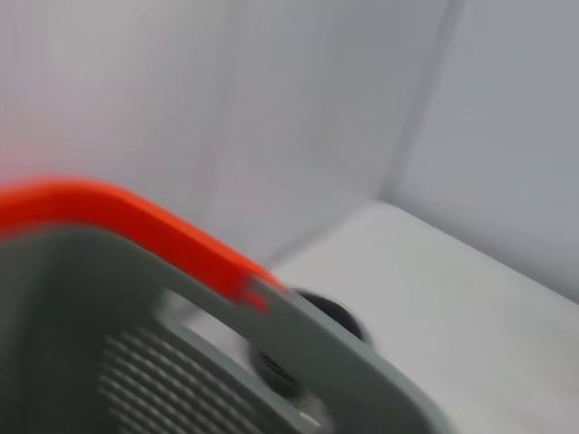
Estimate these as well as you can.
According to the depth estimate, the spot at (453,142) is 32.4 inches from the camera.
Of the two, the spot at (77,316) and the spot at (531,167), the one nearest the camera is the spot at (77,316).
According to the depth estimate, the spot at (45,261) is 15.3 inches from the camera.
